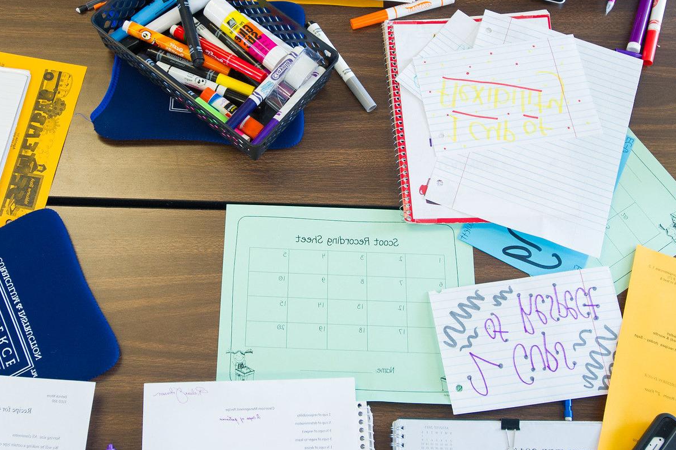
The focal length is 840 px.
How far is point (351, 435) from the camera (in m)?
0.87
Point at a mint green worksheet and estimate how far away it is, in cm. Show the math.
Pixel: (336, 298)
Edge pixels: (224, 285), (471, 282)
Span in pixels = √((471 - 224)² + (285 - 282)²) = 247 px
Actual span ≈ 27.6 cm
Distance = focal length · actual span / span in pixels = 840 · 27.6 / 247 = 93.9 cm
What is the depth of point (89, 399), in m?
0.87
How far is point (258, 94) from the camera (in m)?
0.95
